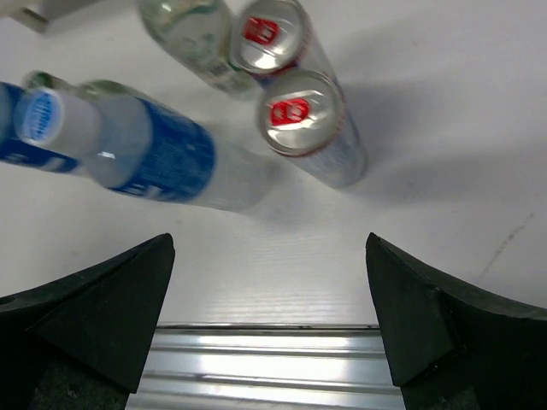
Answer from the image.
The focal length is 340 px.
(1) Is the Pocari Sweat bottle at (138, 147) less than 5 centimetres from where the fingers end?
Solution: No.
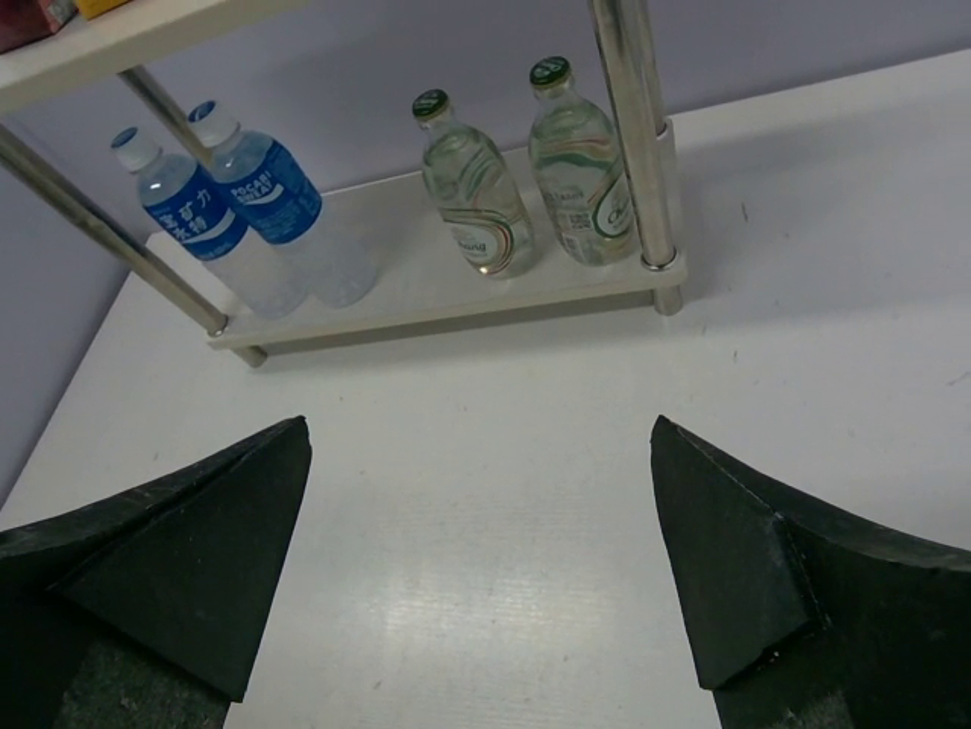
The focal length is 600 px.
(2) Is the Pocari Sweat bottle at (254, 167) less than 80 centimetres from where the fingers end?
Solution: Yes.
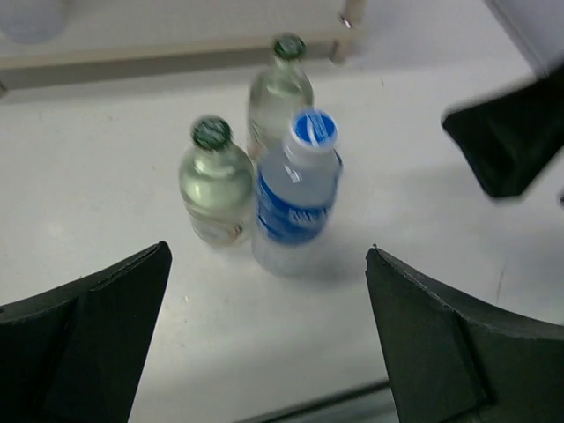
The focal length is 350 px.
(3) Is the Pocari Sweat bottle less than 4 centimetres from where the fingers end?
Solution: No.
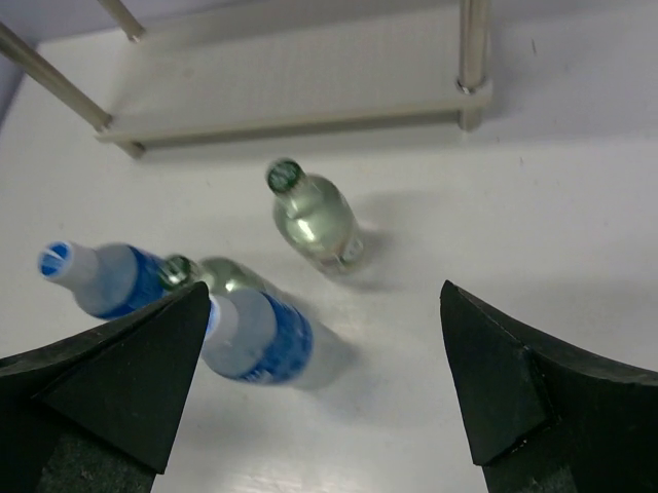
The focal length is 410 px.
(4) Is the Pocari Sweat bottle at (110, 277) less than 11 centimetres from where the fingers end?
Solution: No.
